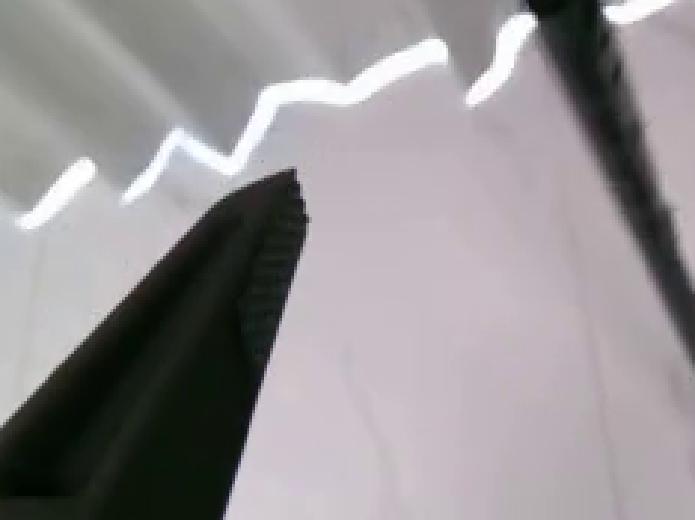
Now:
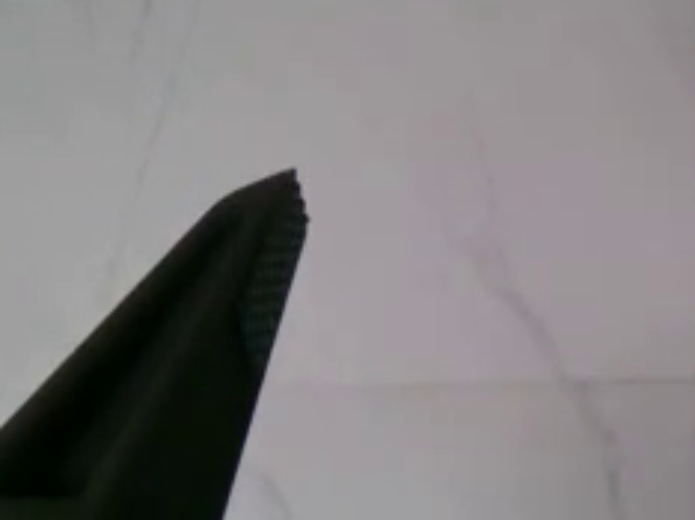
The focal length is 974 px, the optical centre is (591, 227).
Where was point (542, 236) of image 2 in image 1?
[447, 500]
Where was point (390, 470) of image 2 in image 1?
out of view
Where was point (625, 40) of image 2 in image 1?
[495, 264]
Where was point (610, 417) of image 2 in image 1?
out of view
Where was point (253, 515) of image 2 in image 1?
out of view
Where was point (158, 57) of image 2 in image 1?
out of view
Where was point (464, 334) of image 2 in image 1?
out of view
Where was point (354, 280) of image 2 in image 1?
out of view
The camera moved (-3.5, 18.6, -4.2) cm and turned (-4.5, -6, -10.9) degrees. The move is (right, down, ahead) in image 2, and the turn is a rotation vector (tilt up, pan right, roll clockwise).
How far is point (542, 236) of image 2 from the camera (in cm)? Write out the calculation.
In image 1: (447, 500)
Lens distortion: small
Corrected for the turn = (447, 500) rotated by (4.5, 6, 10.9) degrees = (511, 395)
Disparity in y = 395 - 236 = 159 px
Pixels from centre = 395 - 227 = 168 px
Depth = (focal length · move down - pixels from centre · move ahead) / disparity = (974 · 18.6 - 168 · (-4.2)) / 159 = (18116.4 - (-705.6)) / 159 = 18822 / 159 = 118.4 cm
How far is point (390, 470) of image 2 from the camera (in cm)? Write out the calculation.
In image 1: out of view, so can't triangulate
Depth ≈ 107.0 cm
